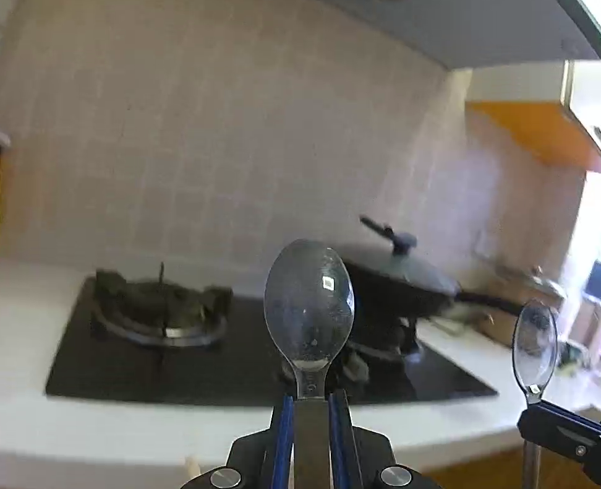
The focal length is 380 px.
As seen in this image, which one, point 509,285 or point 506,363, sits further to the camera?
point 509,285

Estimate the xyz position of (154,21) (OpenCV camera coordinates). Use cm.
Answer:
(-31.7, -50.3, 69.1)

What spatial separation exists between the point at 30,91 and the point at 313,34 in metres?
0.66

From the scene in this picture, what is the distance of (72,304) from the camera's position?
20.94 inches

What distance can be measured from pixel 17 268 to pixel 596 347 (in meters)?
1.68

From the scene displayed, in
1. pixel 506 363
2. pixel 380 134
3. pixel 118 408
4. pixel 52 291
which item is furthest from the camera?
pixel 380 134

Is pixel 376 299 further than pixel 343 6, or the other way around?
pixel 343 6

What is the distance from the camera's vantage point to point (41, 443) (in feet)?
0.77

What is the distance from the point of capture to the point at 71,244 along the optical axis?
2.370 feet

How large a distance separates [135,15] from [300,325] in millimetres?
846

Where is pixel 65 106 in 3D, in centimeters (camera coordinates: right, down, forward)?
(-49.0, -31.5, 65.9)

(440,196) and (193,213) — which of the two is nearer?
(193,213)

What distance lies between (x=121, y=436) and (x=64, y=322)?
259mm

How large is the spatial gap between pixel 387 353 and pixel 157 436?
46.4cm

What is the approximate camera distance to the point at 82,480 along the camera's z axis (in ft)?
0.79

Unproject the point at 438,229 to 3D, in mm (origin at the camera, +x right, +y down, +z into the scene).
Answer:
(420, -54, 1117)

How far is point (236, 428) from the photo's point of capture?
0.35 m

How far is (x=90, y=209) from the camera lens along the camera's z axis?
728 millimetres

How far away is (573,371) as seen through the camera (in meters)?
0.89

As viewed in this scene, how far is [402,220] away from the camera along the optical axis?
3.460 ft

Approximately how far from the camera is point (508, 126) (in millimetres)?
1096

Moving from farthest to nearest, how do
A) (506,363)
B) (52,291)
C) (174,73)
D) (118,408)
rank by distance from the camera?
(506,363) > (174,73) > (52,291) > (118,408)

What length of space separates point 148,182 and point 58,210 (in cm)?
21.0
